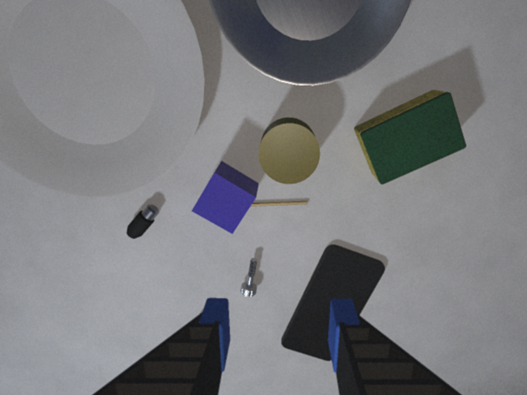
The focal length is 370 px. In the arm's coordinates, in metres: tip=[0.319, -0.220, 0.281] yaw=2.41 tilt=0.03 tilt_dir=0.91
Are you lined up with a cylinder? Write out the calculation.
Cylinder: pixel (288, 150)
Going straight down, the gripper lands at: (280, 158)
Gap right in the image: about 0.008 m
Gap up in the image: about 0.007 m
Image right, in the arm's axes = (cos(yaw), sin(yaw)) = (cos(2.41), sin(2.41)) = (-0.744, 0.668)
Image up, in the arm's axes = (-sin(yaw), cos(yaw)) = (-0.668, -0.744)
Move = gap right * image right + gap up * image up = 0.008 * (-0.744, 0.668) + 0.007 * (-0.668, -0.744) = (-0.011, 0.000) m
Goal = tip + move = (0.319, -0.220) + (-0.011, 0.000) = (0.308, -0.220) m
Length of the move = sqrt((-0.011)^2 + 0.000^2) = 0.011 m
Lined up (within 0.02 m)? 0.011 < 0.02, so yes
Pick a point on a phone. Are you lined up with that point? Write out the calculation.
Phone: pixel (324, 285)
Going straight down, the gripper lands at: (280, 158)
Gap right in the image: about 0.055 m
Gap up in the image: about -0.160 m
Image right, in the arm's axes = (cos(yaw), sin(yaw)) = (cos(2.41), sin(2.41)) = (-0.744, 0.668)
Image up, in the arm's axes = (-sin(yaw), cos(yaw)) = (-0.668, -0.744)
Move = gap right * image right + gap up * image up = 0.055 * (-0.744, 0.668) + (-0.160) * (-0.668, -0.744) = (0.066, 0.156) m
Goal = tip + move = (0.319, -0.220) + (0.066, 0.156) = (0.385, -0.064) m
Length of the move = sqrt(0.066^2 + 0.156^2) = 0.169 m
Lined up (within 0.02 m)? 0.169 >= 0.02, so no
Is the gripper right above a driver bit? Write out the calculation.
Driver bit: pixel (280, 203)
Going straight down, the gripper lands at: (280, 158)
Gap right in the image: about 0.000 m
Gap up in the image: about -0.059 m
Image right, in the arm's axes = (cos(yaw), sin(yaw)) = (cos(2.41), sin(2.41)) = (-0.744, 0.668)
Image up, in the arm's axes = (-sin(yaw), cos(yaw)) = (-0.668, -0.744)
Move = gap right * image right + gap up * image up = 0.000 * (-0.744, 0.668) + (-0.059) * (-0.668, -0.744) = (0.039, 0.044) m
Goal = tip + move = (0.319, -0.220) + (0.039, 0.044) = (0.358, -0.176) m
Length of the move = sqrt(0.039^2 + 0.044^2) = 0.059 m
Lined up (within 0.02 m)? 0.059 >= 0.02, so no
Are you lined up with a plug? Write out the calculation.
Plug: pixel (142, 221)
Going straight down, the gripper lands at: (280, 158)
Gap right in the image: about -0.146 m
Gap up in the image: about -0.076 m
Image right, in the arm's axes = (cos(yaw), sin(yaw)) = (cos(2.41), sin(2.41)) = (-0.744, 0.668)
Image up, in the arm's axes = (-sin(yaw), cos(yaw)) = (-0.668, -0.744)
Move = gap right * image right + gap up * image up = -0.146 * (-0.744, 0.668) + (-0.076) * (-0.668, -0.744) = (0.159, -0.041) m
Goal = tip + move = (0.319, -0.220) + (0.159, -0.041) = (0.478, -0.261) m
Length of the move = sqrt(0.159^2 + (-0.041)^2) = 0.164 m
Lined up (within 0.02 m)? 0.164 >= 0.02, so no
